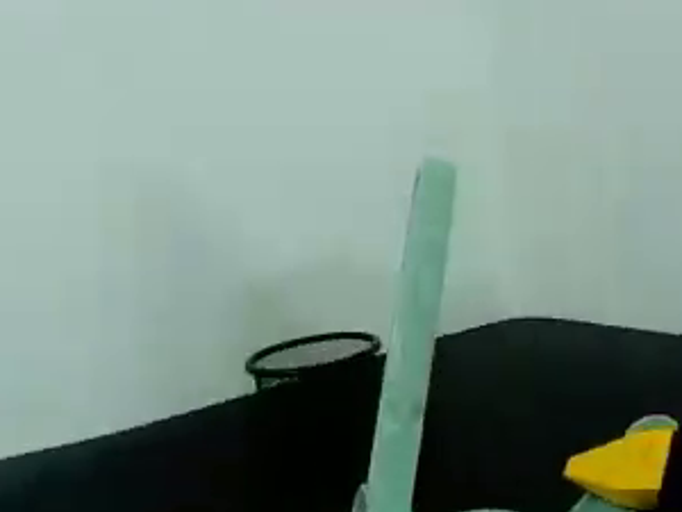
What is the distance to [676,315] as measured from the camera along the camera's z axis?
0.47 m

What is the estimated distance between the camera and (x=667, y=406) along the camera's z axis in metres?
0.30

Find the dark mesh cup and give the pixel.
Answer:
[312,360]

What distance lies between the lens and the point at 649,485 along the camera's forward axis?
0.391 feet

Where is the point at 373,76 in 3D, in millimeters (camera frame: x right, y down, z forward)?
(42, -248, 628)

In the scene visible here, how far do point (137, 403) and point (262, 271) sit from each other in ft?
0.71

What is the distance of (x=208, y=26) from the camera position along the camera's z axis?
533 millimetres

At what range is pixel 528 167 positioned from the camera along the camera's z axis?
660 millimetres

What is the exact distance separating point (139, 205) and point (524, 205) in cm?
52.8

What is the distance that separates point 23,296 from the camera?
448 millimetres

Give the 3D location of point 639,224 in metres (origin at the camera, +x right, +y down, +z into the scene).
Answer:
(0.360, -0.050, 0.502)

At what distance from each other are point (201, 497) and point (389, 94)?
1.787 ft

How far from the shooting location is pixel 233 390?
0.55 metres

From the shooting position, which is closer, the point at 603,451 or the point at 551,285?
the point at 603,451

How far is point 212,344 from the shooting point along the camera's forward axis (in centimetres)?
54.2

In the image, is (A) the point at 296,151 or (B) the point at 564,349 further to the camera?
(A) the point at 296,151

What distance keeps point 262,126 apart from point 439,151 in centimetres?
25.8

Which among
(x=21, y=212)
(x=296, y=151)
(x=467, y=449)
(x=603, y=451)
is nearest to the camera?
(x=603, y=451)
